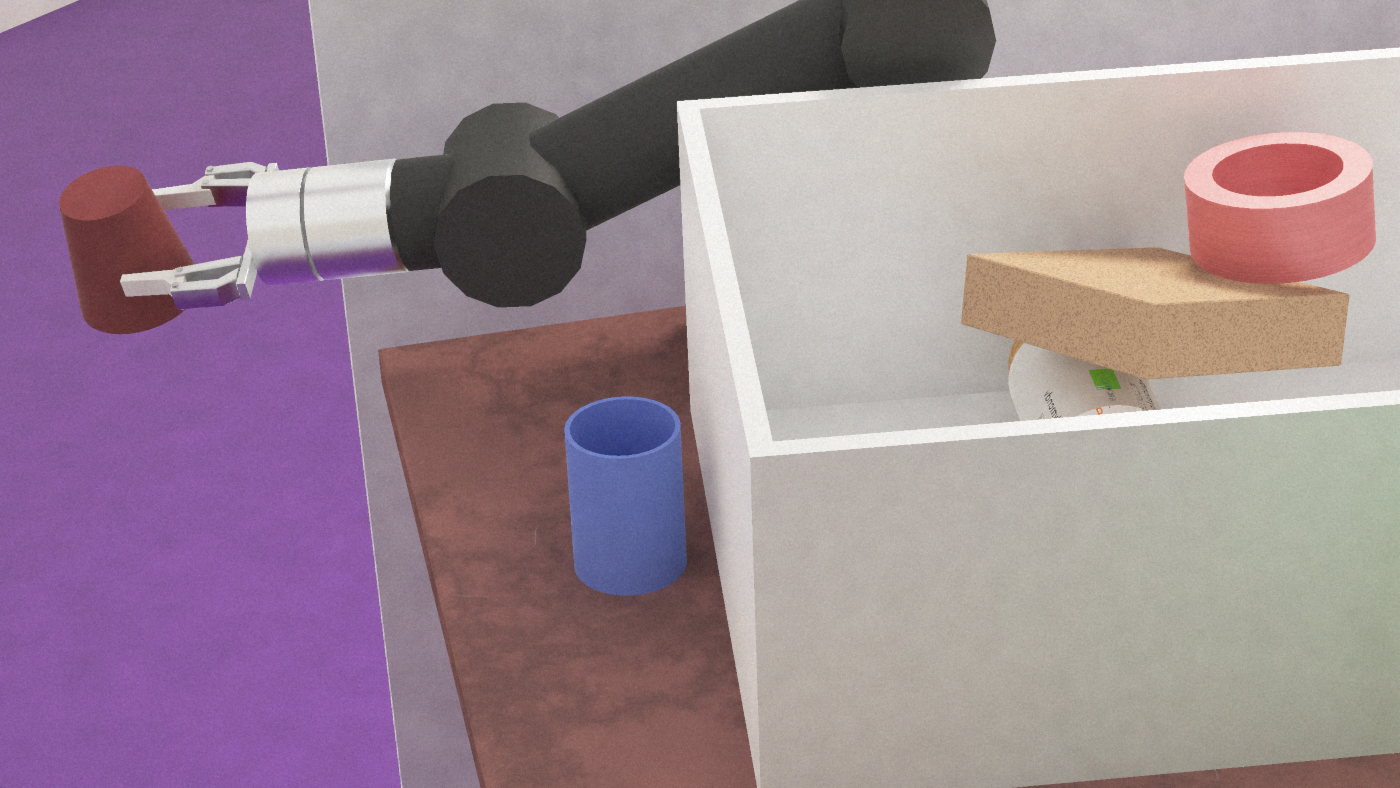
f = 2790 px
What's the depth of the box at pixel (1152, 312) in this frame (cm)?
153
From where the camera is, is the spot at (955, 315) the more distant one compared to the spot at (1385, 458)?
Yes
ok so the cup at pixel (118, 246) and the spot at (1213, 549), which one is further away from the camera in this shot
cup at pixel (118, 246)
